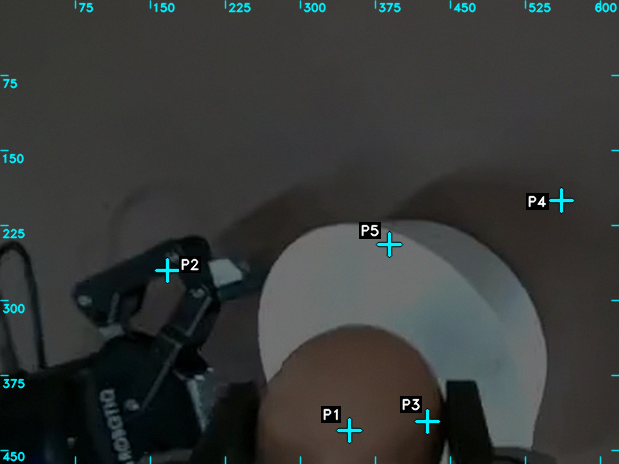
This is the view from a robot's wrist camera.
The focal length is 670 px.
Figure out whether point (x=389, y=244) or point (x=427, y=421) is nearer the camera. Point (x=427, y=421)
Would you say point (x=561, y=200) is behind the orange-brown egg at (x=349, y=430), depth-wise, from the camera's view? Yes
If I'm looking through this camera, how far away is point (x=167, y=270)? Around 31.1 cm
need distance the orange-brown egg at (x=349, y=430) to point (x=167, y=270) Around 19.3 cm
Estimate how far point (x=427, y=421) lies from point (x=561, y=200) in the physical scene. Around 12.1 cm
